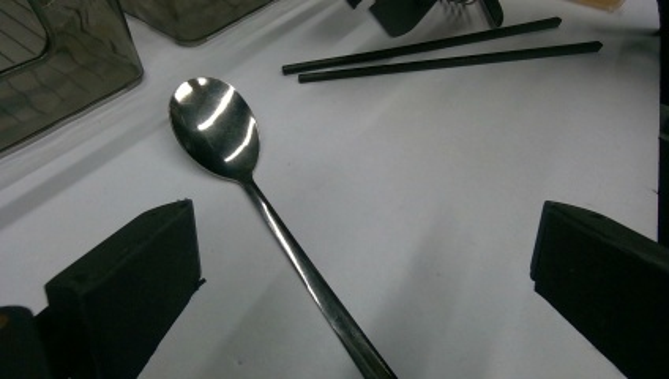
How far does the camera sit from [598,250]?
69 millimetres

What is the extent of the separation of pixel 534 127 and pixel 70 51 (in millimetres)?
239

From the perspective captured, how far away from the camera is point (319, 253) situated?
13.8 cm

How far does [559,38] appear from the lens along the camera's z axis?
27.0 cm

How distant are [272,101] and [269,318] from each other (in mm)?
113

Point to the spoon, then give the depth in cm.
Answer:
(237,158), 15.3 cm

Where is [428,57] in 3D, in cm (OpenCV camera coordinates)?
(6.3, -8.9, 23.0)

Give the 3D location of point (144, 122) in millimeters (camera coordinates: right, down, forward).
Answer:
(-92, -33, 165)

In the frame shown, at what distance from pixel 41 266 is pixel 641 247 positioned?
6.79 inches

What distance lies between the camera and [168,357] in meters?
0.11

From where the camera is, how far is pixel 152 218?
0.246ft

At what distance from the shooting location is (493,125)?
0.652 ft

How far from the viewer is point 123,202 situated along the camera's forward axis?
13.9 centimetres

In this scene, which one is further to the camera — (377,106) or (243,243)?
(377,106)

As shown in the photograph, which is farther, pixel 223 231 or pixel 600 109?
pixel 600 109

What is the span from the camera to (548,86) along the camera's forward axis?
23.1cm

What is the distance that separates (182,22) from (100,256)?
0.568 feet

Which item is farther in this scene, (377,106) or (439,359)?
(377,106)
